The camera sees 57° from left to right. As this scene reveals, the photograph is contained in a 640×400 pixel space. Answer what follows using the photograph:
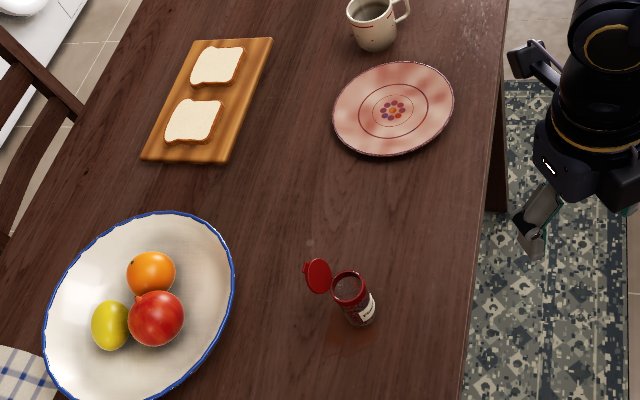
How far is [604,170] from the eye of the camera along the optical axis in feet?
1.302

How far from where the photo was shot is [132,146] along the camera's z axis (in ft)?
3.676

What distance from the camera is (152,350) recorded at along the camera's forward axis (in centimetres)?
86.4

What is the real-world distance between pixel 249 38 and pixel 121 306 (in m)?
0.578

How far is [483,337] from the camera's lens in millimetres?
1497

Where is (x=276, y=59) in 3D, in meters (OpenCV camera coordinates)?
(-0.083, -0.269, 1.139)

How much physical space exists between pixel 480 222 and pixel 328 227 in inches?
8.74

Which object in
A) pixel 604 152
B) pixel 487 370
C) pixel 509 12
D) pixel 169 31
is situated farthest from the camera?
pixel 509 12

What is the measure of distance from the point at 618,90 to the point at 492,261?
51.27 inches

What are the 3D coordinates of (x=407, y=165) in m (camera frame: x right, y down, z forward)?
(0.135, -0.053, 0.920)

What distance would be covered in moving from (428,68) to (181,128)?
17.52 inches

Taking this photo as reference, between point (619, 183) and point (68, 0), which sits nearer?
point (619, 183)

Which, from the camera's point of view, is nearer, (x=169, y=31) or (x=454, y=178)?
(x=454, y=178)

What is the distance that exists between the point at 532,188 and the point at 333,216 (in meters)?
0.971

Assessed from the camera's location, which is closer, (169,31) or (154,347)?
(154,347)

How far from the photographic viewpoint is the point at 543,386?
4.583 feet

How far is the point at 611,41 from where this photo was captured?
1.034ft

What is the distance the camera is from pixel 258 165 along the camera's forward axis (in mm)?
1006

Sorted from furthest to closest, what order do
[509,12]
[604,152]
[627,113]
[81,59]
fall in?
1. [81,59]
2. [509,12]
3. [604,152]
4. [627,113]

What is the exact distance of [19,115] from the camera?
2.525 metres

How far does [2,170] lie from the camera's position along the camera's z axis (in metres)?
2.397

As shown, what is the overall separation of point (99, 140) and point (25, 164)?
0.815 ft

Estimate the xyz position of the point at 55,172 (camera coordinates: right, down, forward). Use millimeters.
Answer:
(-507, -53, 1142)
